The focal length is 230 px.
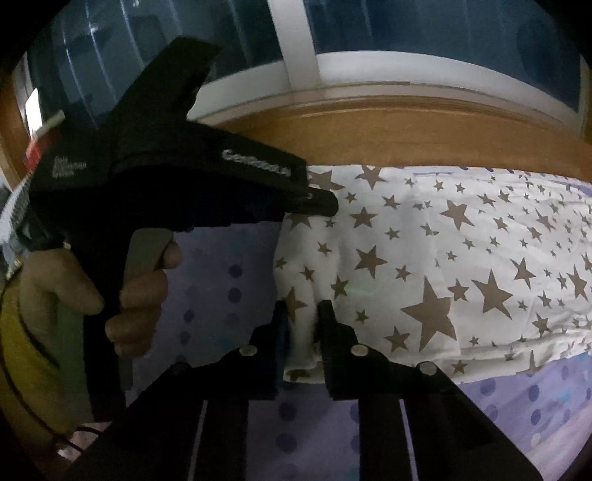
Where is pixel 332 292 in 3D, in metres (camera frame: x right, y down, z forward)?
(0.018, 0.024, 0.125)

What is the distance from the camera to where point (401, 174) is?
0.156 m

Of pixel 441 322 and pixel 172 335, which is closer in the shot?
pixel 441 322

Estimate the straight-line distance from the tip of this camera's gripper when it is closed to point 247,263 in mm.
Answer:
69

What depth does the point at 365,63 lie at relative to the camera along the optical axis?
18.6 cm

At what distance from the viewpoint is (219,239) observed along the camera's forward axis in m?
0.204

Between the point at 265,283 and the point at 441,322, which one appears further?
the point at 265,283

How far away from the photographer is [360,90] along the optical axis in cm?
20.2

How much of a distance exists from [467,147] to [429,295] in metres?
0.145

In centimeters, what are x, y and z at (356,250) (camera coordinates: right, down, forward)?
(3.4, 0.0, 13.3)

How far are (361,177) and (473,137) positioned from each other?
4.72 inches

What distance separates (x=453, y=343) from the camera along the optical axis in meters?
0.098

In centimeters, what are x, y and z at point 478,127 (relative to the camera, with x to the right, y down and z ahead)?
(15.7, -10.7, 13.2)

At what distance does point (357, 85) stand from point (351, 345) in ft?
0.848

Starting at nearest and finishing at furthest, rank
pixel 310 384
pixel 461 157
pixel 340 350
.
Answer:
pixel 340 350, pixel 310 384, pixel 461 157

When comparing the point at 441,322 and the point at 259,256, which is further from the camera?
the point at 259,256

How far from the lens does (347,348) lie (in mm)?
83

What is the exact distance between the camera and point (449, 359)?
0.313ft

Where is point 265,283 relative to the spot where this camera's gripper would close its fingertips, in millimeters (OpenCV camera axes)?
(-26, -12, 34)

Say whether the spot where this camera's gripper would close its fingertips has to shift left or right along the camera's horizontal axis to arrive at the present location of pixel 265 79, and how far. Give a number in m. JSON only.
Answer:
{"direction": "left", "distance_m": 0.045}

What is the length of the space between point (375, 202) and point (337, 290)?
0.065 metres

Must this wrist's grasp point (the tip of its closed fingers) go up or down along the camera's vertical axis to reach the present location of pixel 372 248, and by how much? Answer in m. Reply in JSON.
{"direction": "up", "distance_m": 0.038}

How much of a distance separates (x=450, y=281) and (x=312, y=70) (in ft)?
0.805

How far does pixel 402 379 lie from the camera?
64 mm

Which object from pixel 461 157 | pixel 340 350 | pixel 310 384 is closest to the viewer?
pixel 340 350

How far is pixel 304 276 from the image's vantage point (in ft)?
0.409

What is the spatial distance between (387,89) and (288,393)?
0.292 metres
